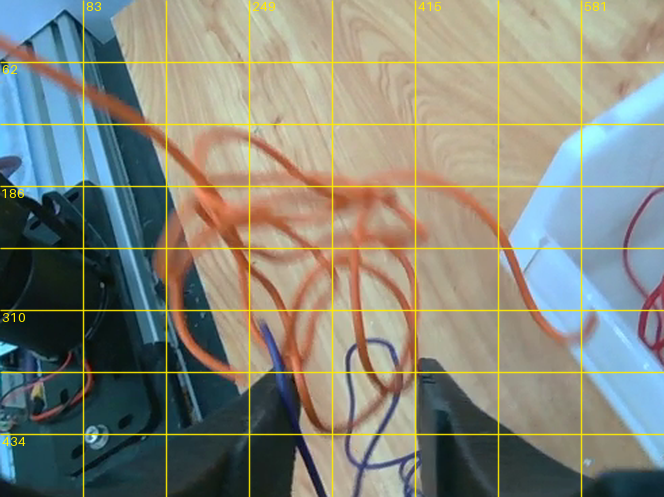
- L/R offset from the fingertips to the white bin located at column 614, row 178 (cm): right 9.7
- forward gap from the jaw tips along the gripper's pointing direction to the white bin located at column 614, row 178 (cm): 10.3
